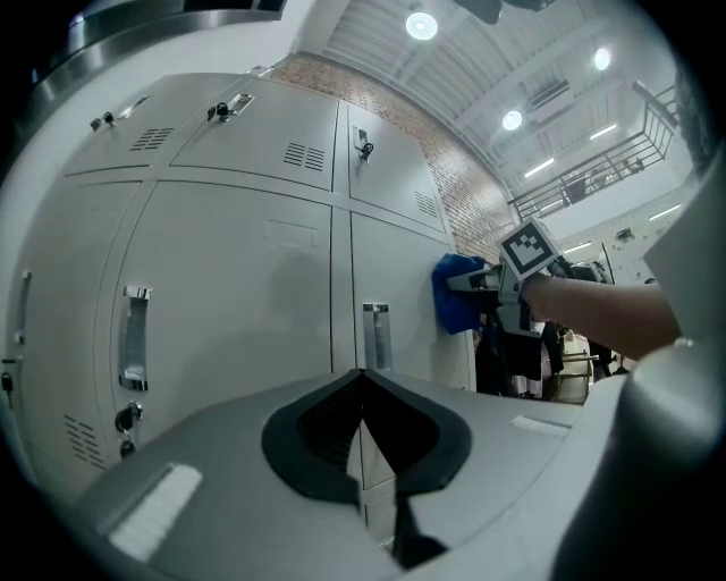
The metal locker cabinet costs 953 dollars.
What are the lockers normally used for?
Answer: They are used to store belongings securely.
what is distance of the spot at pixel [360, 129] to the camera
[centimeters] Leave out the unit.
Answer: 35.1
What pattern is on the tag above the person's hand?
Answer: A black and white square marker pattern
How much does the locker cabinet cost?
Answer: 953 dollars
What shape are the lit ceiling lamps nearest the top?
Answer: Round
